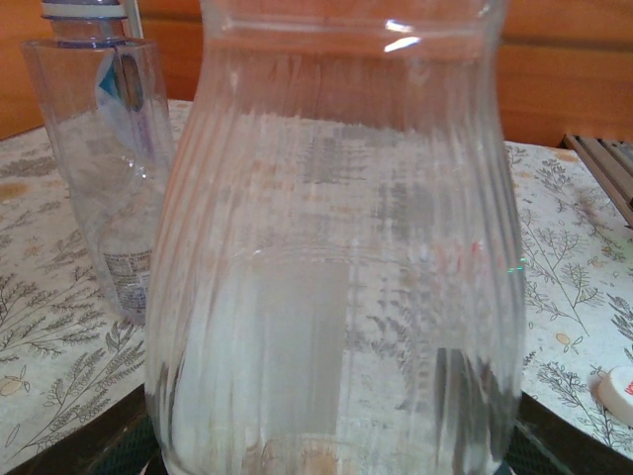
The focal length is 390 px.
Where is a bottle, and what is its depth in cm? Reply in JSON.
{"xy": [95, 76], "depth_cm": 16.1}
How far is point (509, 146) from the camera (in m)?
0.528
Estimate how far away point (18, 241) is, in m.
0.303
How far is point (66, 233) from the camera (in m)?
0.316
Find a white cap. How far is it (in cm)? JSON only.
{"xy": [616, 385], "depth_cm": 19.9}
